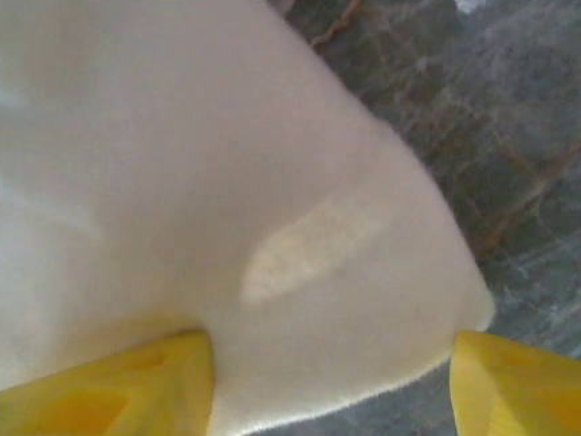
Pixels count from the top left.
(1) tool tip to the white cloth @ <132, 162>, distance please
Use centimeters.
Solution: 4.8 cm
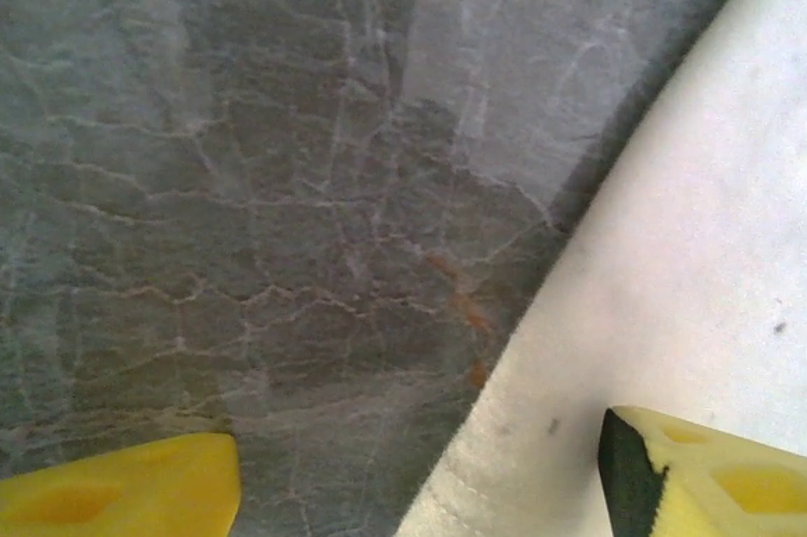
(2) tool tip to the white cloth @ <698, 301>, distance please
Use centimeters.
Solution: 5.4 cm
